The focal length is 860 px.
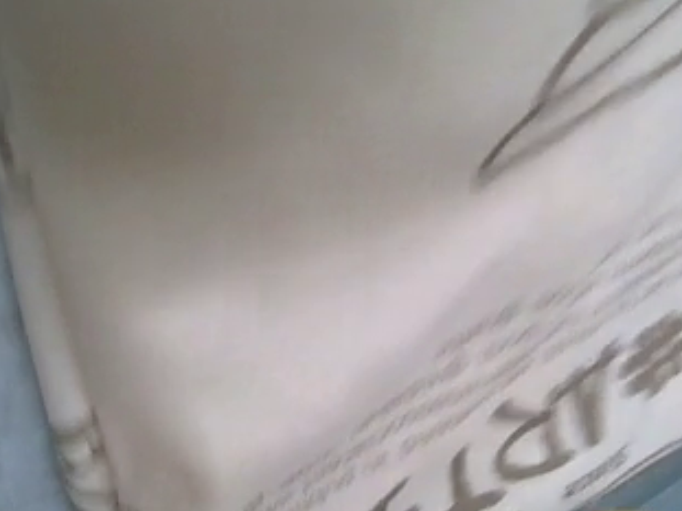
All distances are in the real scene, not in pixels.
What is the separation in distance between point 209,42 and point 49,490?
83mm

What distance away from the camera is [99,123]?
9.7 centimetres

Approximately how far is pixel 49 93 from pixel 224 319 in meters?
0.040

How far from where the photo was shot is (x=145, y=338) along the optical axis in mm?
115

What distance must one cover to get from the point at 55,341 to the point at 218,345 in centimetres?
2.3

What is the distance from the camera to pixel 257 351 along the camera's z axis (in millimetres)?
125

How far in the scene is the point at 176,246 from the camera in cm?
10.9

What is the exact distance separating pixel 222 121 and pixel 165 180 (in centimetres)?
1.0

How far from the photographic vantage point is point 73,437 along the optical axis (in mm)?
130

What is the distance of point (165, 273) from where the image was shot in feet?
0.363

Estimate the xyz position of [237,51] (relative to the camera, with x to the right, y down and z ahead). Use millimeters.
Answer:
(-12, -23, 97)

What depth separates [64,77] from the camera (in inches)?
3.67

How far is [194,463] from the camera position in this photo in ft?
0.431

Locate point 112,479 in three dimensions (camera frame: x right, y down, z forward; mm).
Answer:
(-37, 36, 138)
